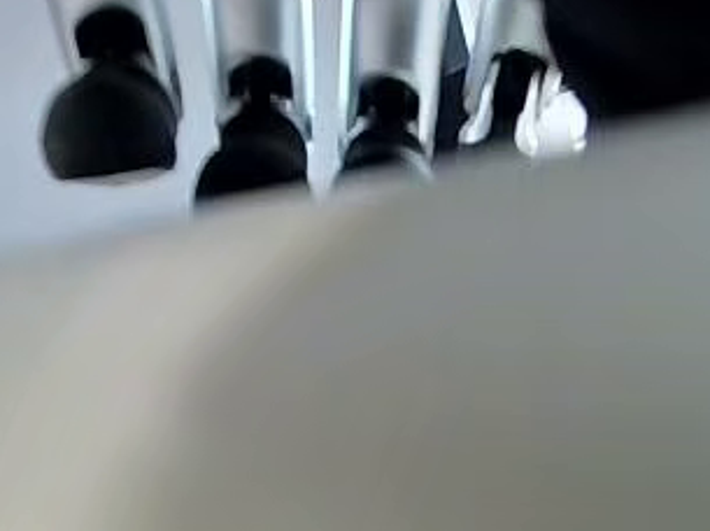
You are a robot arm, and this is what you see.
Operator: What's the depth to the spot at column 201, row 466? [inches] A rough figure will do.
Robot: 4 in
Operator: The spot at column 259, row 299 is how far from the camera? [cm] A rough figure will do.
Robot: 10 cm
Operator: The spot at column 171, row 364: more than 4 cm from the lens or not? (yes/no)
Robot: yes
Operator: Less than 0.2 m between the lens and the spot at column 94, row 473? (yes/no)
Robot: yes
